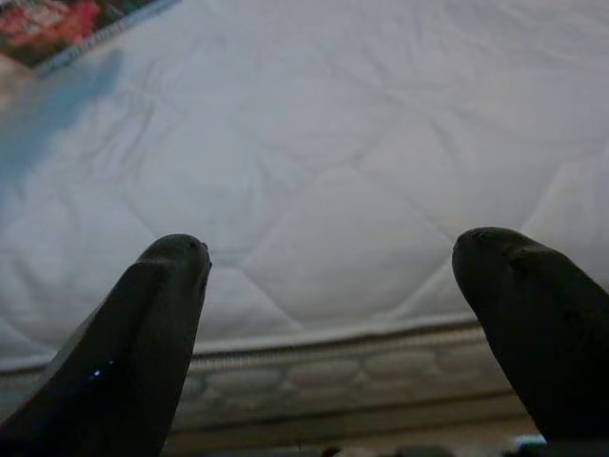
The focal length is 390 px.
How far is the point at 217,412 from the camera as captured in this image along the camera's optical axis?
0.375 metres

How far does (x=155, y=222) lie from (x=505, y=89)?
0.310m

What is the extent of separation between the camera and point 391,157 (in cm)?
29.5

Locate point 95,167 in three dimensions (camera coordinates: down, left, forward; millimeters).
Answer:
(-45, 159, 295)

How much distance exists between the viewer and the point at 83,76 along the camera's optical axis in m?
0.354

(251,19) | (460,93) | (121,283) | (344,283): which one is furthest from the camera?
(251,19)

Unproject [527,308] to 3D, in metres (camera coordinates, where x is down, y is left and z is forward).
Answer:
(0.016, -0.044, 0.076)

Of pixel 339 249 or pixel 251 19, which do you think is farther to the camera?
pixel 251 19

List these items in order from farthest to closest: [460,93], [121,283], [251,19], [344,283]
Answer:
1. [251,19]
2. [460,93]
3. [344,283]
4. [121,283]

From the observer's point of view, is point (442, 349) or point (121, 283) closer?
point (121, 283)

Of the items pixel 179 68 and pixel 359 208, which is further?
pixel 179 68

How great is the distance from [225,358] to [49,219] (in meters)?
0.161

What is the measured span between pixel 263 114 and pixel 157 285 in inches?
10.62

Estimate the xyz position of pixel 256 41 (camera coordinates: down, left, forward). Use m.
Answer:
(-0.185, 0.048, 0.385)

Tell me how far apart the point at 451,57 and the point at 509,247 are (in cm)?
33.5

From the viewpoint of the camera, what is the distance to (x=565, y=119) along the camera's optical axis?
0.314 m

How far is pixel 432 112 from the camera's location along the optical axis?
0.320 metres

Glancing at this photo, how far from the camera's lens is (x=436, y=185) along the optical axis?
28.6cm

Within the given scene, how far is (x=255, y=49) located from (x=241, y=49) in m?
0.014

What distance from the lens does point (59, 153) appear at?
30.2cm

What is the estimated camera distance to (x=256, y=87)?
34.3 centimetres

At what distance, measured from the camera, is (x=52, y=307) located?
10.39 inches

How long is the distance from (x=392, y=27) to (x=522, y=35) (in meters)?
0.127
